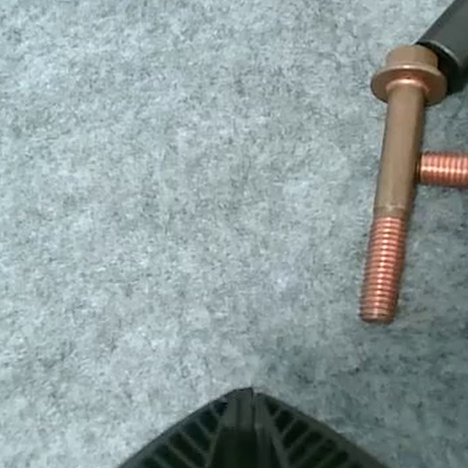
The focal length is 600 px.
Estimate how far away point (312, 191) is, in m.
0.173
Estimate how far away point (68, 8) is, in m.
0.207
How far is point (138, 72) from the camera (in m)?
0.195
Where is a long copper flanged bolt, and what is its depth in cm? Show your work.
Position in the image: (412, 82)
Edges: (397, 298), (411, 46)
Apparent size = sqrt((411 - 397)**2 + (298 - 46)**2) = 252 px
True size ~ 6.7 cm
Distance from the camera = focal length * true size / apparent size = 600 * 6.7 / 252 = 16.0 cm
